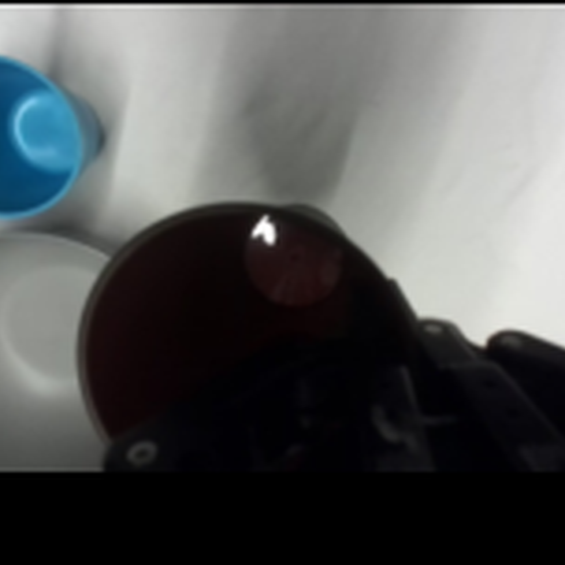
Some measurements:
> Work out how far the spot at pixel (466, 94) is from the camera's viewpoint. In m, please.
approx. 0.311 m
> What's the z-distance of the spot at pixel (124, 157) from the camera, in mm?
approx. 307 mm
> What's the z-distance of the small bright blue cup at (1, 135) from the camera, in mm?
approx. 284 mm
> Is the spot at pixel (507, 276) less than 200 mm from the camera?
no
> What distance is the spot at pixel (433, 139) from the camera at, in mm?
approx. 320 mm
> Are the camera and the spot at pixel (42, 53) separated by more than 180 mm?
yes
